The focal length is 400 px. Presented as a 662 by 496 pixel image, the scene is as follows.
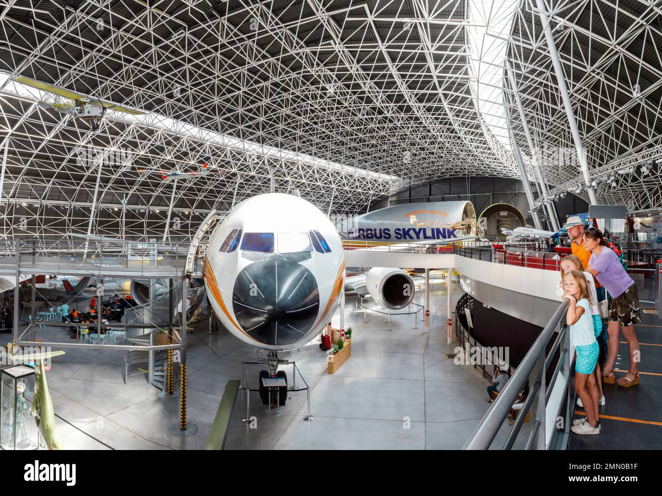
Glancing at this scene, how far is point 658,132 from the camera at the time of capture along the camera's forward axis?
2963 centimetres

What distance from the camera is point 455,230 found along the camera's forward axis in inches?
1350

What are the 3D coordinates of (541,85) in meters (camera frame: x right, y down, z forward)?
(16.71, -12.98, 31.47)

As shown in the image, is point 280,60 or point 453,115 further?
point 453,115

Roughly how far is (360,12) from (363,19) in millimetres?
804

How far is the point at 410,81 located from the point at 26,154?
3656 cm

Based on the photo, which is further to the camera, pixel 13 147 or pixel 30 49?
pixel 13 147

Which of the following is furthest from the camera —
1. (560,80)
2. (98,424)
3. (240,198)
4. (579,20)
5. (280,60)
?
(240,198)

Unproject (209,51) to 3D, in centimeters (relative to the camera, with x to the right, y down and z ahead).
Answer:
(-868, -1403, 2818)

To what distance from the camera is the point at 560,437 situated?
12.1 ft

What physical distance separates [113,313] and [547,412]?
29.4 metres

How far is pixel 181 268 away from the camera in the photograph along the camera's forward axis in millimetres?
15363

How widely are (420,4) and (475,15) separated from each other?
3918mm

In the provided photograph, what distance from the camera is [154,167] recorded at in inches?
1760

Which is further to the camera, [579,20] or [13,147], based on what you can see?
[13,147]

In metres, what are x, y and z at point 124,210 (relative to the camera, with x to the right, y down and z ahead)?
(-26.38, -4.78, 50.57)

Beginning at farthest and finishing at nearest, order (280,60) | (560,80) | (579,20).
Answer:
(280,60) → (579,20) → (560,80)

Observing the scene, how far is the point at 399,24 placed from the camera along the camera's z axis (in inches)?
998

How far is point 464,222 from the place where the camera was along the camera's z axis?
1336 inches

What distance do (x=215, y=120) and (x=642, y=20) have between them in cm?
3324

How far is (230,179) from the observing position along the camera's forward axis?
54739mm

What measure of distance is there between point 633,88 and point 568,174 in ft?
102

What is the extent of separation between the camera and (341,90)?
3469cm
